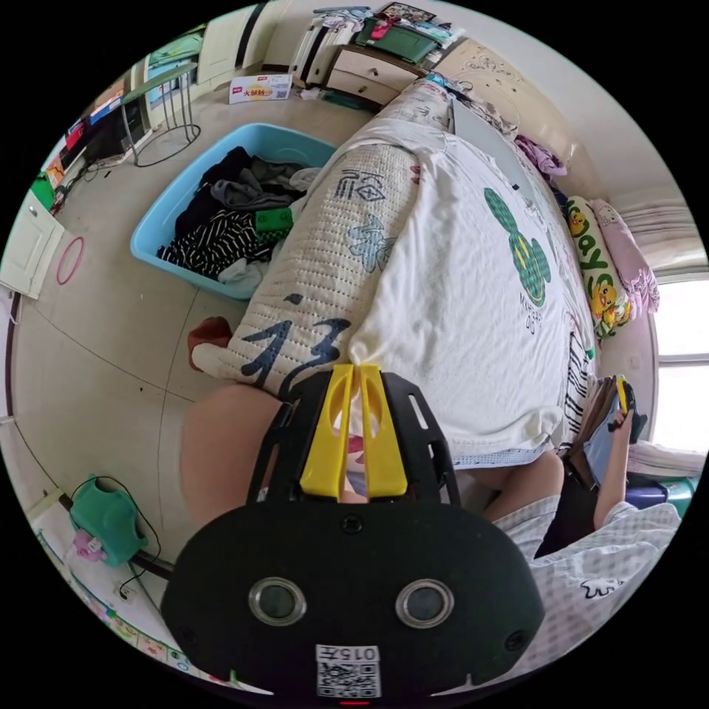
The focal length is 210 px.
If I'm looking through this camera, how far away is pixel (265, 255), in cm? 41.8cm
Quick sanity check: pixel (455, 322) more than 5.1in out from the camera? Yep
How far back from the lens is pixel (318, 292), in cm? 17.0cm
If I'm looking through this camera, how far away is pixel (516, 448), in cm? 26.2cm
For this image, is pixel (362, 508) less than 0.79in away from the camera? Nope
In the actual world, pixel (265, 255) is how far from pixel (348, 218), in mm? 319mm
